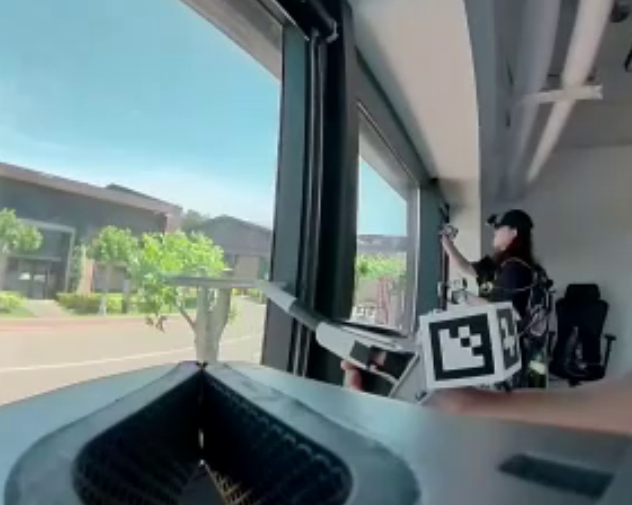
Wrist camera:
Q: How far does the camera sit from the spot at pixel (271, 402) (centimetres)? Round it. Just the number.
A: 9
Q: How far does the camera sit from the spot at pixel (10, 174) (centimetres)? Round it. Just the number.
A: 23
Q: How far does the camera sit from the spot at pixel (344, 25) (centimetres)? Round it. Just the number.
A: 65
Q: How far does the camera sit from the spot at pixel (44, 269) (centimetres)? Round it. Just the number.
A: 27
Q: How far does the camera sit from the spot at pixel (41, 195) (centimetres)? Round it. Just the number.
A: 26
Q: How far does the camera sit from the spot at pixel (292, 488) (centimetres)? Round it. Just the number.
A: 8
